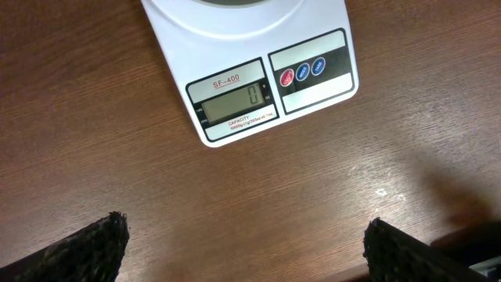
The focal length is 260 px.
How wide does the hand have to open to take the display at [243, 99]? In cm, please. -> 1.8 centimeters
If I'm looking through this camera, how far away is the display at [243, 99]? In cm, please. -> 22.1 centimeters
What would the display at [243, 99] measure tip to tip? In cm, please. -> 5.2 centimeters
